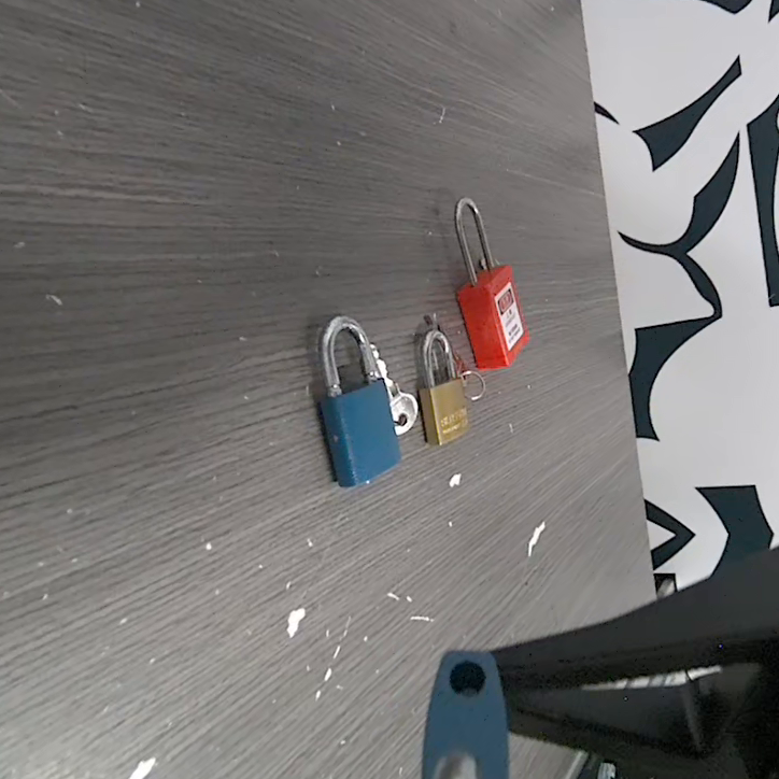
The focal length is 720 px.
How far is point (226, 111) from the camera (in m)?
0.258
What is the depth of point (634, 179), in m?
0.742
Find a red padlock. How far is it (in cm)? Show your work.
Position in the image: (493, 315)
Edge pixels: (464, 197), (504, 367)
Span in pixels = √((504 - 464)² + (367 - 197)²) = 175 px
True span ≈ 9.9 cm
Distance = focal length · true span / span in pixels = 720 · 9.9 / 175 = 40.7 cm
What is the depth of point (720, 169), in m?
0.705
